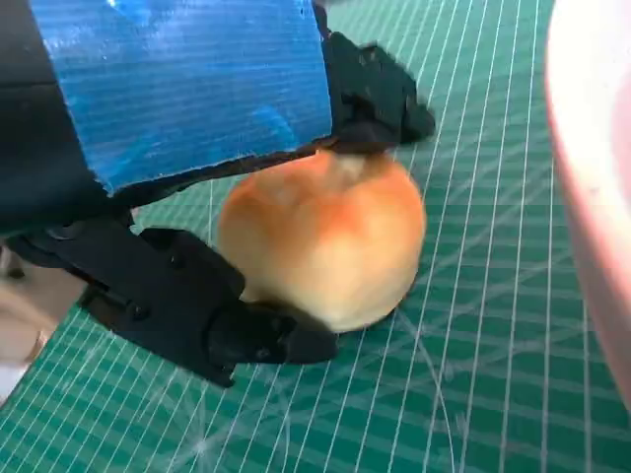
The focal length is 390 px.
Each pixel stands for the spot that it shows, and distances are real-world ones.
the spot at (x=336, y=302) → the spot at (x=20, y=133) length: 0.078 m
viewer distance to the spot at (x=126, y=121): 0.055 m
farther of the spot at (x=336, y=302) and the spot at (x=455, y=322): the spot at (x=455, y=322)
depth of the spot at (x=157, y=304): 0.081 m
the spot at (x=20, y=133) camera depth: 0.049 m
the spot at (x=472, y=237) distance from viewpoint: 0.146 m
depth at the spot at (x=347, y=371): 0.134 m
